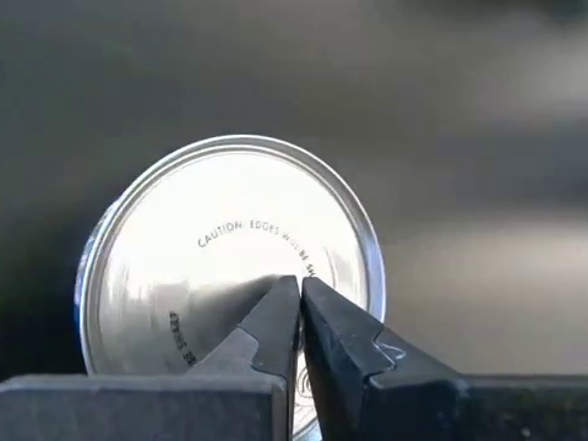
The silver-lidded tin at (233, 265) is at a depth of 10.0 centimeters.
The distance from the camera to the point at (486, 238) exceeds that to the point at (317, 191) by 8.4 centimeters.
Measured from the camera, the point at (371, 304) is 11.9 centimeters away.
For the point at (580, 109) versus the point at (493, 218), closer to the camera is the point at (493, 218).
